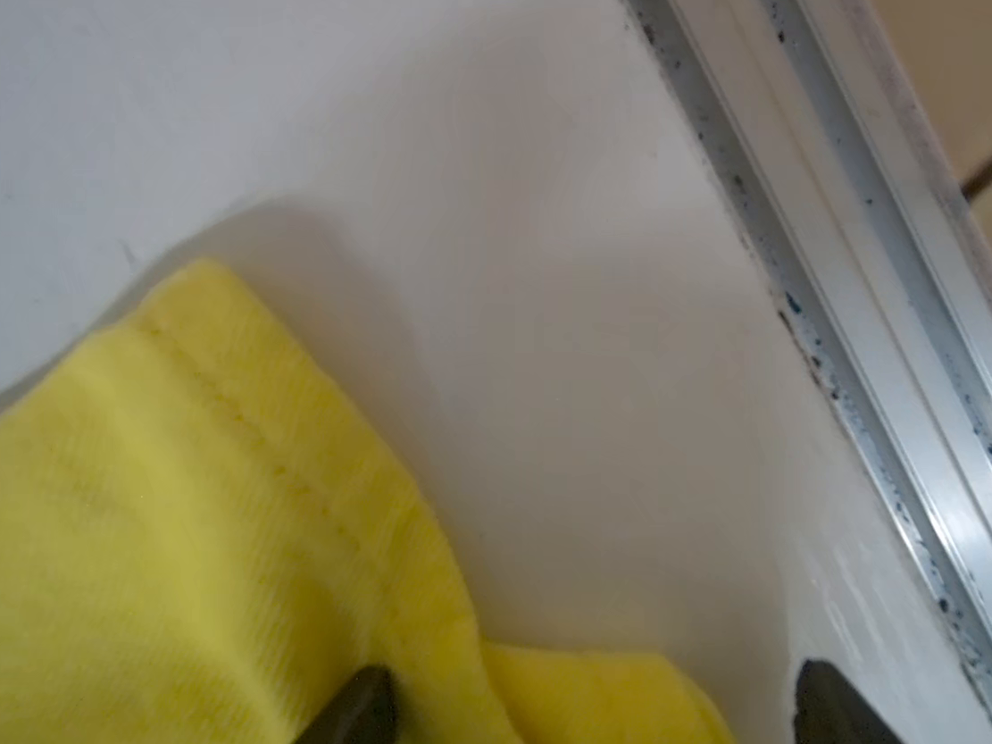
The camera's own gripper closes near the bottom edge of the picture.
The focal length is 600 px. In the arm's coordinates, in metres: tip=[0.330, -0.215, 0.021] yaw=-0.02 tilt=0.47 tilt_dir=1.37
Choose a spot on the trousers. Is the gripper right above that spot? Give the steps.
Trousers: pixel (134, 580)
Spot straight below the gripper: (583, 696)
Gap right in the picture ≈ -0.070 m
Gap up in the picture ≈ 0.019 m
Picture right, in the arm's axes = (cos(yaw), sin(yaw)) = (cos(-0.02), sin(-0.02)) = (1.000, -0.020)
Picture up, in the arm's axes = (-sin(yaw), cos(yaw)) = (0.020, 1.000)
Move = gap right * picture right + gap up * picture up = -0.070 * (1.000, -0.020) + 0.019 * (0.020, 1.000) = (-0.070, 0.020) m
New position = tip + move = (0.330, -0.215) + (-0.070, 0.020) = (0.260, -0.195) m
Distance to move = sqrt((-0.070)^2 + 0.020^2) = 0.073 m
Lined up (within 0.02 m)? 0.073 >= 0.02, so no
